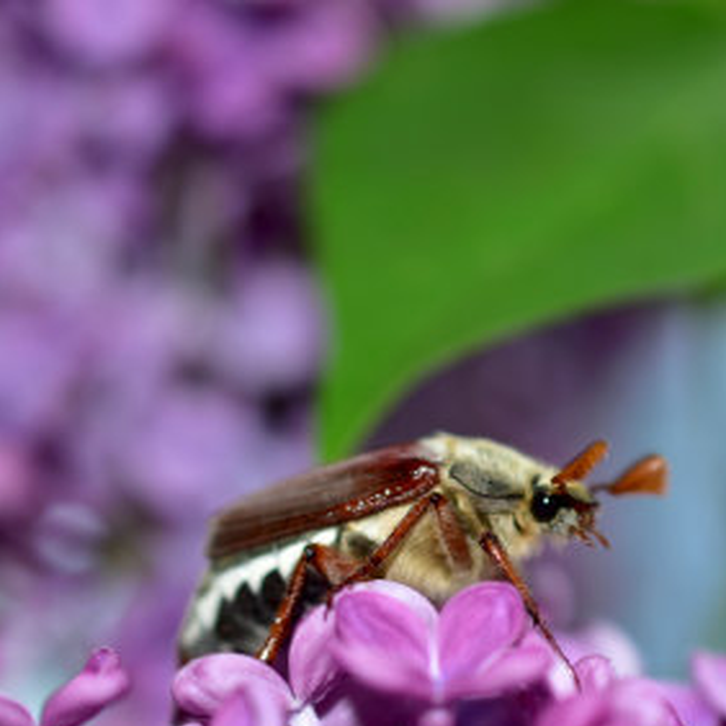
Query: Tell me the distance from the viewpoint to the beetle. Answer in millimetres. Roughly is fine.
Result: 142 mm
